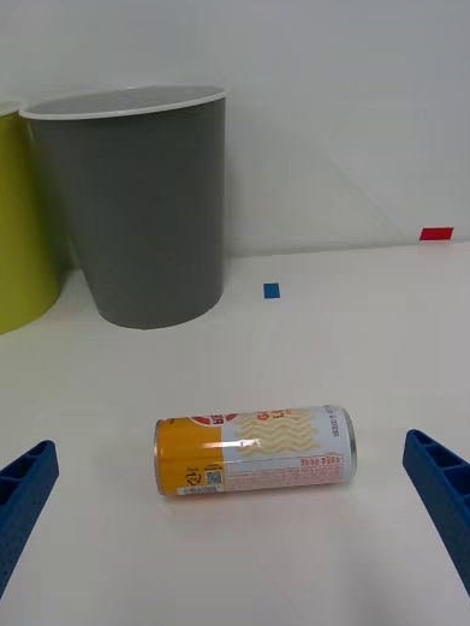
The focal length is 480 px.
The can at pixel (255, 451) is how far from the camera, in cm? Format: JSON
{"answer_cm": 30.9}
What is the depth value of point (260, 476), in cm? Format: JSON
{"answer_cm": 31.1}
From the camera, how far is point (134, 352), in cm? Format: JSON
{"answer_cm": 48.9}
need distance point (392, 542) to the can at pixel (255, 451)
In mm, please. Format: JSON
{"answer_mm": 102}
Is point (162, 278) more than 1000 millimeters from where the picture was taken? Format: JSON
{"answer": false}
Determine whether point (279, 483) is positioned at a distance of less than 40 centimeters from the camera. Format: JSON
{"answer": true}
